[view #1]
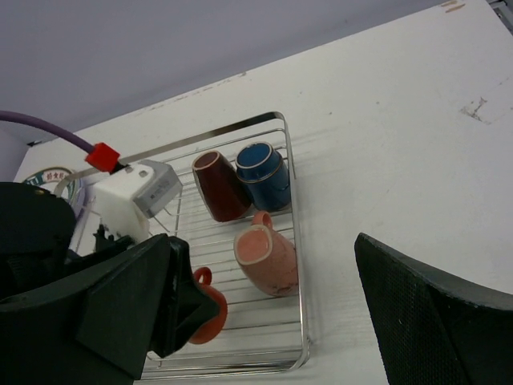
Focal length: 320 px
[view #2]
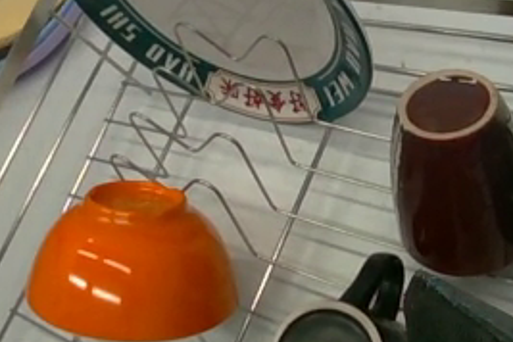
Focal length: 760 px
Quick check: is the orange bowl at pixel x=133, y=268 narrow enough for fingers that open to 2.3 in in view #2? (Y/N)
N
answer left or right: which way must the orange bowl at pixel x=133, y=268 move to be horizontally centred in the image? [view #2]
right
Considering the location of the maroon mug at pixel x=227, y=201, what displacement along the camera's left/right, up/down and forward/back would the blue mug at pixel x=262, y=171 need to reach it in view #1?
1.9 in to the left / 1.4 in down / 1.6 in forward
